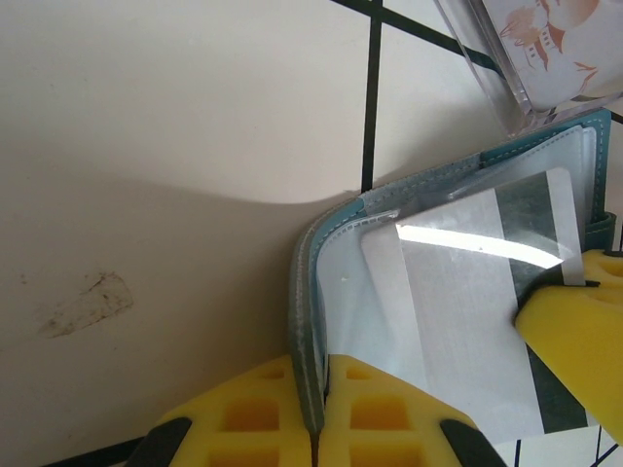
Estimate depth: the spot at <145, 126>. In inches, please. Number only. 2.8
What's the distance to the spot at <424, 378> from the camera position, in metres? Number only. 0.107
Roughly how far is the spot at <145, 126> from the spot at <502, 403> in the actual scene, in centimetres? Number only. 12.2
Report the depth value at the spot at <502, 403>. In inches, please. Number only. 4.5
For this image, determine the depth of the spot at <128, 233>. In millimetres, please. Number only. 71
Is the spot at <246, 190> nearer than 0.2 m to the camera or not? yes
